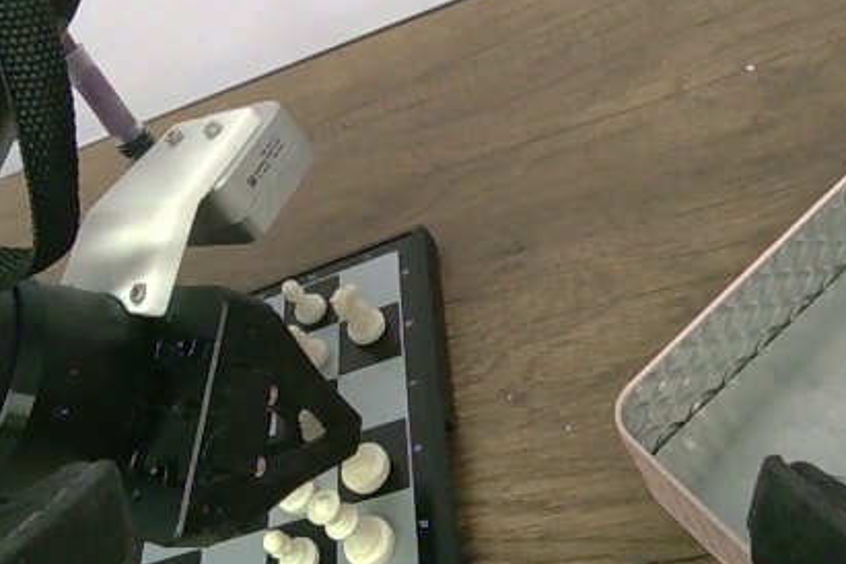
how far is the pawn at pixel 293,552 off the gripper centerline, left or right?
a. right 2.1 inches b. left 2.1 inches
b
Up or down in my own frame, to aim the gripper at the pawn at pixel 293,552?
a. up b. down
b
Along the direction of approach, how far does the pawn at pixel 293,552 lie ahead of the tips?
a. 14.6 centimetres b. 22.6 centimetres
a
